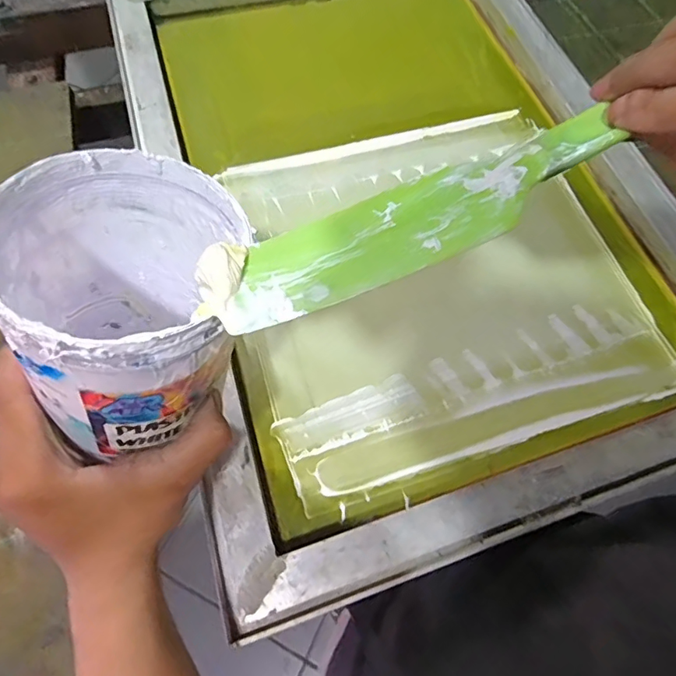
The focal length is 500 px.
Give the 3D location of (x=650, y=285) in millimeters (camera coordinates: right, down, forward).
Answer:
(284, -48, 445)

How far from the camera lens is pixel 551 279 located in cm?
44.9

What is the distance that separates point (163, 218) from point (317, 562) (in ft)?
0.774

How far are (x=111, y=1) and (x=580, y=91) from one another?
525 millimetres

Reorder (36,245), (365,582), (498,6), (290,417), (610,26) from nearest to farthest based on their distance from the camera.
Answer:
(36,245) → (365,582) → (290,417) → (498,6) → (610,26)

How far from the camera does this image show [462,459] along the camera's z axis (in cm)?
38.6

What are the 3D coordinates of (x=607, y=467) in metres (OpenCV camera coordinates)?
(0.193, 0.091, 0.361)

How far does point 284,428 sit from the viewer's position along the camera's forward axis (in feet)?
1.297

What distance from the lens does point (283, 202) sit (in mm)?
475

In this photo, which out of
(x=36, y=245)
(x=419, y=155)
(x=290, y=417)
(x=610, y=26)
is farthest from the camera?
(x=610, y=26)

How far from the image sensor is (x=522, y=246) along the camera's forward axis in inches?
18.13

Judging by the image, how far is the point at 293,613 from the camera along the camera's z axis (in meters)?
0.329

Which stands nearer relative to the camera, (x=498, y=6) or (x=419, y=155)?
(x=419, y=155)

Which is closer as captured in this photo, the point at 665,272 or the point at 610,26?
the point at 665,272

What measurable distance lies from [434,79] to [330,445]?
0.434 m

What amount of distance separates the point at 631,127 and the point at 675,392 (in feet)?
1.004

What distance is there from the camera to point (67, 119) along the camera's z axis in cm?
54.3

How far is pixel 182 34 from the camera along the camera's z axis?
0.554 metres

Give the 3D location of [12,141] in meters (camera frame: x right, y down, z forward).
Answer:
(-0.347, -0.211, 0.530)

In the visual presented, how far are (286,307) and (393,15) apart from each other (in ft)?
1.839

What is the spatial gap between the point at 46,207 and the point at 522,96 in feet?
1.651

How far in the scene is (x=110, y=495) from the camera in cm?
22.8

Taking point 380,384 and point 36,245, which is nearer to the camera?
point 36,245
